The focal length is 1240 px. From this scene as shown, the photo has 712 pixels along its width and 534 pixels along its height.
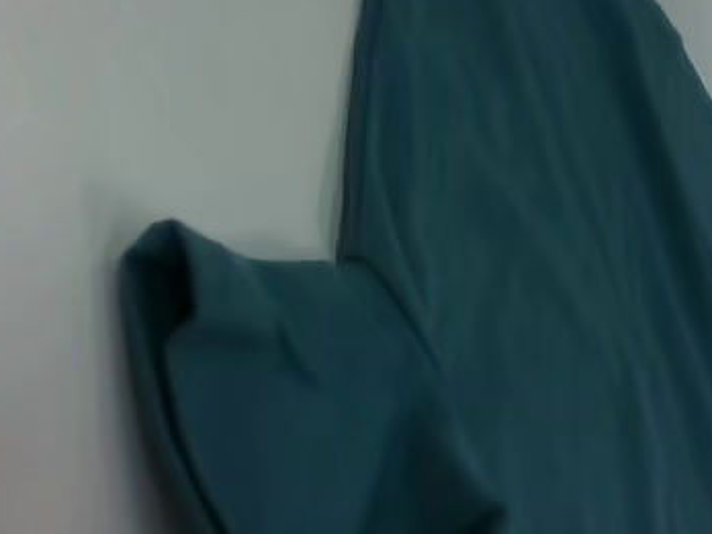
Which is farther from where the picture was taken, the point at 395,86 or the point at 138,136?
the point at 395,86

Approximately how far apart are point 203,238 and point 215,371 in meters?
0.024

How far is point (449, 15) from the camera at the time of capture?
15.74 inches

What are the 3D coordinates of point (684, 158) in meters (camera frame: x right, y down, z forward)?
(0.163, -0.054, 0.626)

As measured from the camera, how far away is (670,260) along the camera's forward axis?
1.719 feet

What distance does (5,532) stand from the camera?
17.5 centimetres

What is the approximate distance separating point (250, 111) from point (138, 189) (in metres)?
0.054

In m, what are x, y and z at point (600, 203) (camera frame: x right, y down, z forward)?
(0.092, -0.024, 0.474)

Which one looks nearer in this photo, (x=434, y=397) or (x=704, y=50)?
(x=434, y=397)

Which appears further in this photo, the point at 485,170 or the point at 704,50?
the point at 704,50

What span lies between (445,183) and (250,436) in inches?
5.36

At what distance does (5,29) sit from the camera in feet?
0.694

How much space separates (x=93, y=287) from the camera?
0.208 metres

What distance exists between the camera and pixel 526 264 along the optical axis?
381 mm

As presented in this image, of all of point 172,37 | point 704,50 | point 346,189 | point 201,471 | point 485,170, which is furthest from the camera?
point 704,50

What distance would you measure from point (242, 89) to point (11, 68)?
7.5 cm

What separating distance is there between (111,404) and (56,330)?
0.015 m

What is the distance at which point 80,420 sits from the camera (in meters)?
0.195

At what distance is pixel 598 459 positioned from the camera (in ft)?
1.230

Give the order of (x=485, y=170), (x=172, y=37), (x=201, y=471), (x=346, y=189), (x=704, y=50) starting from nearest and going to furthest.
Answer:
(x=201, y=471), (x=172, y=37), (x=346, y=189), (x=485, y=170), (x=704, y=50)

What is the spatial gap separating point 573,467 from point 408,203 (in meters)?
0.095

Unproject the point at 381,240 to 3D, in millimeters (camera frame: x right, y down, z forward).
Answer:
(6, -6, 301)

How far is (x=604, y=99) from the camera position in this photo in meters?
0.534
